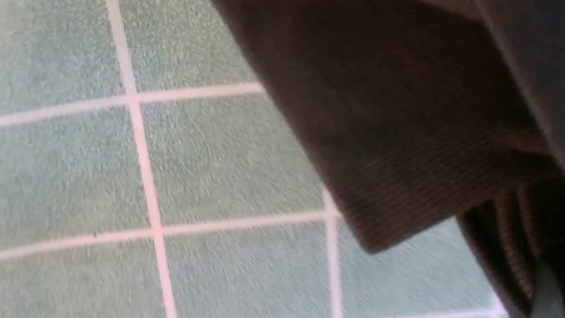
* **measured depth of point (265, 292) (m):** 0.210
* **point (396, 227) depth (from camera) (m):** 0.136
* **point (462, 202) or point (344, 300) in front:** point (462, 202)
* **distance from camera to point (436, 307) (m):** 0.214
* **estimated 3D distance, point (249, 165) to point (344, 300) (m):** 0.051
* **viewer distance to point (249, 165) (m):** 0.192
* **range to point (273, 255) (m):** 0.204
